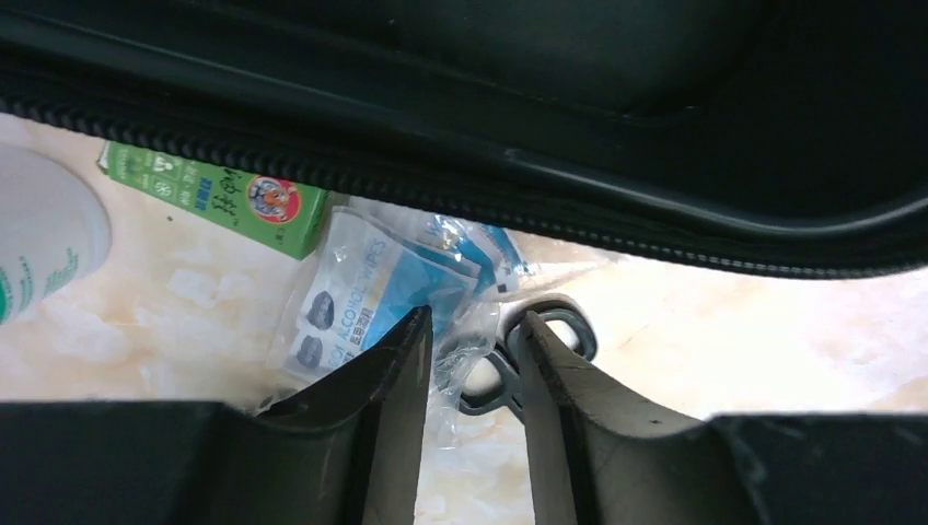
**Question:** Please report the left/right offset of the white bottle at x=44, y=234 from the gripper. [centimeters]
**Answer:** left by 12 centimeters

**Question:** For the green box at x=219, y=197, what's the left/right correction for the gripper? [centimeters]
**Answer:** left by 7 centimeters

**Question:** What advance is still needed to bring the fingertips level with the green box at x=219, y=197? [centimeters]
**Answer:** 2 centimeters

**Question:** What is the distance between the camera and the white bottle at x=44, y=234? [centimeters]
**Answer:** 13 centimeters

